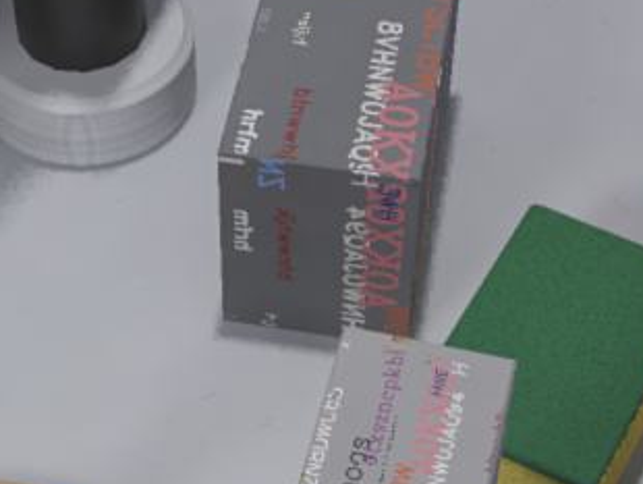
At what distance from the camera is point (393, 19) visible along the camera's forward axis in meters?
0.627

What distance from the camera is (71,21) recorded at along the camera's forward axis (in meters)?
0.664

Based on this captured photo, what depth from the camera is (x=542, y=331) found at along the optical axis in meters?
0.603

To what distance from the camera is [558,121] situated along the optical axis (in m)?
0.720
